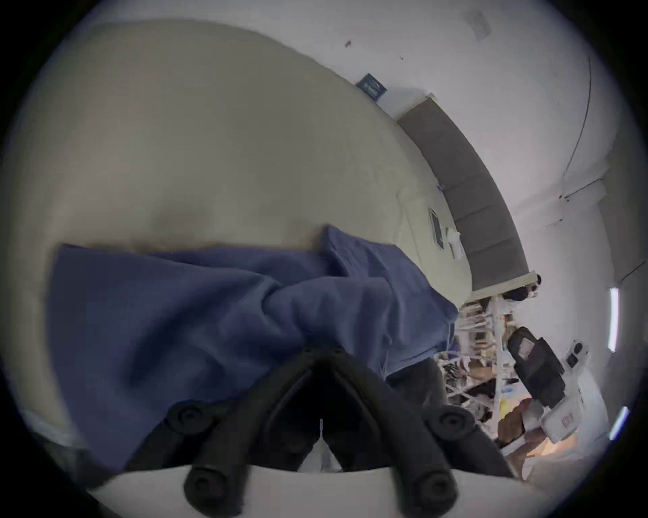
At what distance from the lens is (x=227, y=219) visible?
0.132 meters

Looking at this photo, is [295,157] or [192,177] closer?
[192,177]

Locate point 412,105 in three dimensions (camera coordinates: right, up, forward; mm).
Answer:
(568, 1000, 884)

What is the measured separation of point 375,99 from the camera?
872mm

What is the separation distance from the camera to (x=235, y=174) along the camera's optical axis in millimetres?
146

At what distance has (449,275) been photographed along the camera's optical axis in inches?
20.04

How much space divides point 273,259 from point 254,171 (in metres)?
0.089

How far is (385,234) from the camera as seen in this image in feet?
0.977

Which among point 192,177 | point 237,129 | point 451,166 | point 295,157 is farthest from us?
point 451,166

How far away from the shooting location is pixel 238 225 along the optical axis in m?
0.137

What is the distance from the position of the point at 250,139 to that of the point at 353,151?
21.7 cm

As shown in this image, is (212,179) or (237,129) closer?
(212,179)

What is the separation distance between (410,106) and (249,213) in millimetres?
1366

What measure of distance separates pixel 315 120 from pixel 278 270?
279 millimetres

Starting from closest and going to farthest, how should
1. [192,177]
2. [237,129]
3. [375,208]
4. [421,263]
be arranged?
[192,177], [237,129], [375,208], [421,263]

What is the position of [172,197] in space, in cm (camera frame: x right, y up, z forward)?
(-10.9, 4.5, 10.4)

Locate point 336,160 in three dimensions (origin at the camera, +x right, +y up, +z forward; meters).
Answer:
(0.019, 0.153, 0.269)

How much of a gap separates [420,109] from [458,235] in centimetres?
85.1

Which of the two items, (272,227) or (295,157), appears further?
(295,157)

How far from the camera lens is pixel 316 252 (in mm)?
179

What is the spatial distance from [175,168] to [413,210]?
0.483m

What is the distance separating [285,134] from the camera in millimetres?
209

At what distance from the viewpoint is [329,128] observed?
0.296 meters
